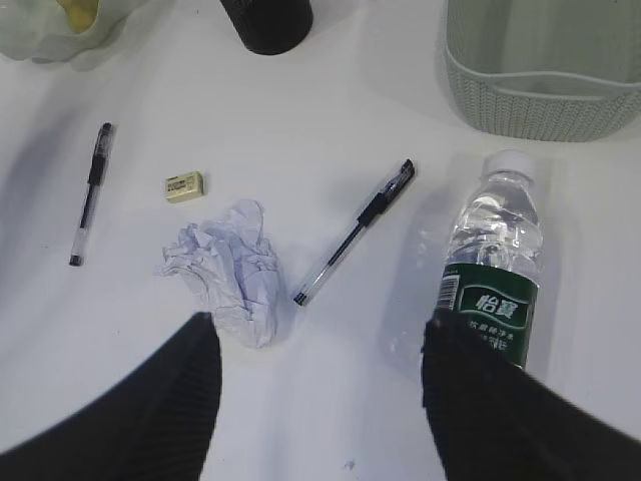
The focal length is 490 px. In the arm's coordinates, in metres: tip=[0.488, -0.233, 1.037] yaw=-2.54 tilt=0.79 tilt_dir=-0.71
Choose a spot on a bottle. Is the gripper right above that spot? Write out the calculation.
Bottle: at (493, 265)
Going straight down, the gripper lands at: (400, 367)
Gap right in the image ~ 0.067 m
Gap up in the image ~ 0.058 m
Image right, in the arm's axes = (cos(yaw), sin(yaw)) = (cos(-2.54), sin(-2.54)) = (-0.824, -0.566)
Image up, in the arm's axes = (-sin(yaw), cos(yaw)) = (0.566, -0.824)
Move = gap right * image right + gap up * image up = 0.067 * (-0.824, -0.566) + 0.058 * (0.566, -0.824) = (-0.022, -0.086) m
Goal = tip + move = (0.488, -0.233) + (-0.022, -0.086) = (0.466, -0.319) m
Distance to move = sqrt((-0.022)**2 + (-0.086)**2) = 0.089 m
Lined up (within 0.02 m)? 0.089 >= 0.02, so no
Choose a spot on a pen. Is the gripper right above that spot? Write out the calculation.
Pen: at (395, 185)
Going straight down, the gripper lands at: (400, 367)
Gap right in the image ~ 0.005 m
Gap up in the image ~ 0.142 m
Image right, in the arm's axes = (cos(yaw), sin(yaw)) = (cos(-2.54), sin(-2.54)) = (-0.824, -0.566)
Image up, in the arm's axes = (-sin(yaw), cos(yaw)) = (0.566, -0.824)
Move = gap right * image right + gap up * image up = 0.005 * (-0.824, -0.566) + 0.142 * (0.566, -0.824) = (0.076, -0.120) m
Goal = tip + move = (0.488, -0.233) + (0.076, -0.120) = (0.564, -0.353) m
Distance to move = sqrt(0.076**2 + (-0.120)**2) = 0.142 m
Lined up (within 0.02 m)? 0.142 >= 0.02, so no
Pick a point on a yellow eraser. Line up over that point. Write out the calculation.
Yellow eraser: at (183, 187)
Going straight down, the gripper lands at: (400, 367)
Gap right in the image ~ -0.187 m
Gap up in the image ~ 0.161 m
Image right, in the arm's axes = (cos(yaw), sin(yaw)) = (cos(-2.54), sin(-2.54)) = (-0.824, -0.566)
Image up, in the arm's axes = (-sin(yaw), cos(yaw)) = (0.566, -0.824)
Move = gap right * image right + gap up * image up = -0.187 * (-0.824, -0.566) + 0.161 * (0.566, -0.824) = (0.245, -0.027) m
Goal = tip + move = (0.488, -0.233) + (0.245, -0.027) = (0.733, -0.260) m
Distance to move = sqrt(0.245**2 + (-0.027)**2) = 0.246 m
Lined up before the move (within 0.02 m)? 0.246 >= 0.02, so no
